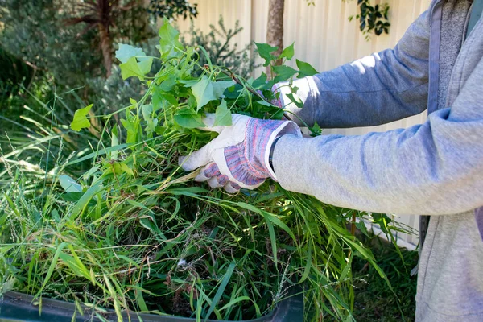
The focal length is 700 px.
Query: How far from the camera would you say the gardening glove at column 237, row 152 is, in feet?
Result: 4.2 feet.
